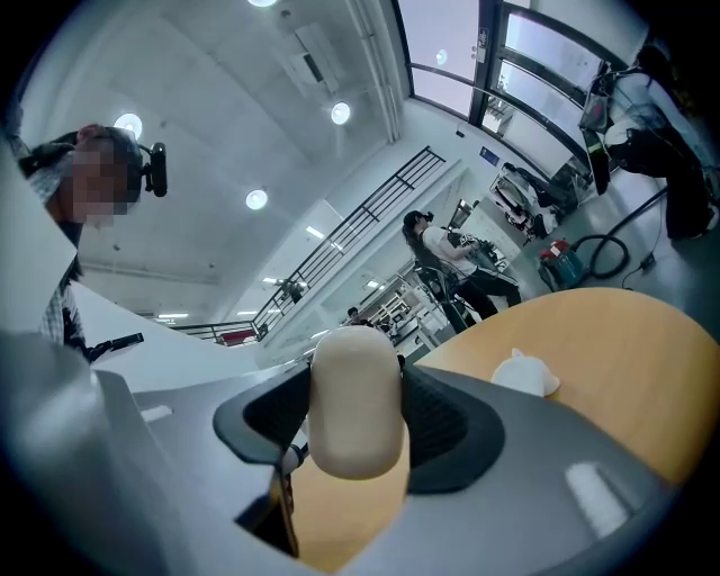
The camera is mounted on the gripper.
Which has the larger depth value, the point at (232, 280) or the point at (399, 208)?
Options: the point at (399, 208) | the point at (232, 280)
the point at (232, 280)

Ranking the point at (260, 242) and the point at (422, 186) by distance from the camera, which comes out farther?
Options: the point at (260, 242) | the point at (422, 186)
the point at (260, 242)

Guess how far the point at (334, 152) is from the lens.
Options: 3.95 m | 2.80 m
3.95 m

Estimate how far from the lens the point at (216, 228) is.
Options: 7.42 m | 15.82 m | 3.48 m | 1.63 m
3.48 m

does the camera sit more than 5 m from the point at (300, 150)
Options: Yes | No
No

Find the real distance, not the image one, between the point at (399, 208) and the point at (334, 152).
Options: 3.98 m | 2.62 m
2.62 m

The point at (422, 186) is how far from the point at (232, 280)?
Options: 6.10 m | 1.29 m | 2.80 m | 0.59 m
6.10 m

